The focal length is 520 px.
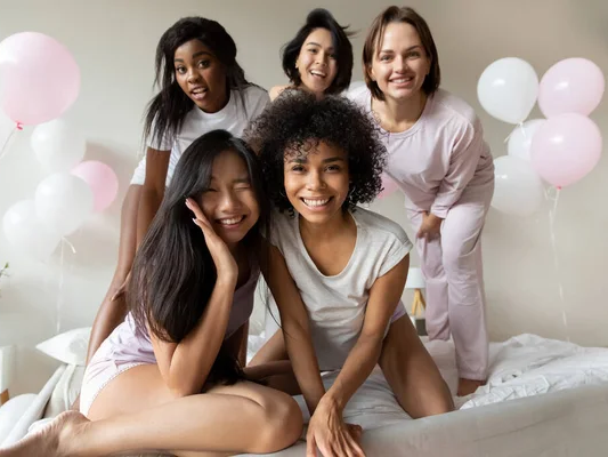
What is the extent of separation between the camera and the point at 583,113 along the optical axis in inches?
100

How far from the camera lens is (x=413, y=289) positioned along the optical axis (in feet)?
9.17

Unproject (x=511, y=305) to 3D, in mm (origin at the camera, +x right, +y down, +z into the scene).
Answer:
(1234, 458, 3061)

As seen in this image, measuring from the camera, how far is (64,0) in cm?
239

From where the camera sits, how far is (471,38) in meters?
3.17

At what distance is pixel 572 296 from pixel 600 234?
48 centimetres

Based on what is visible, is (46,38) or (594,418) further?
(46,38)

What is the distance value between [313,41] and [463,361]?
1.04m

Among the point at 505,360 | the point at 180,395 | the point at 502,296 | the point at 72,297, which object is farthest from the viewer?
the point at 502,296

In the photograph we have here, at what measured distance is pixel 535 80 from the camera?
2.40m

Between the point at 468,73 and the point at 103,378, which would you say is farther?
the point at 468,73

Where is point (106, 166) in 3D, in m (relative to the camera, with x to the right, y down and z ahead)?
(-0.85, -0.27, 2.24)

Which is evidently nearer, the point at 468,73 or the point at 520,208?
the point at 520,208

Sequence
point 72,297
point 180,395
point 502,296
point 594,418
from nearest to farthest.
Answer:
point 180,395 < point 594,418 < point 72,297 < point 502,296

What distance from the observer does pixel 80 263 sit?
2318mm

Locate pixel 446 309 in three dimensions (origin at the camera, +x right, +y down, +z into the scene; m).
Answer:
(0.51, 0.29, 1.83)

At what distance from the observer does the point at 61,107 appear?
6.06ft

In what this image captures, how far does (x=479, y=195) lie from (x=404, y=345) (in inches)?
23.9

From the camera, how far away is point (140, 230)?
1.54 meters

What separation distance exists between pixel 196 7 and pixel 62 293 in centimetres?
153

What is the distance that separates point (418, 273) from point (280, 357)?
130 centimetres

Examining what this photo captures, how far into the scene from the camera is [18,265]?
2.23 metres

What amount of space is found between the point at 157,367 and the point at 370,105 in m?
0.93
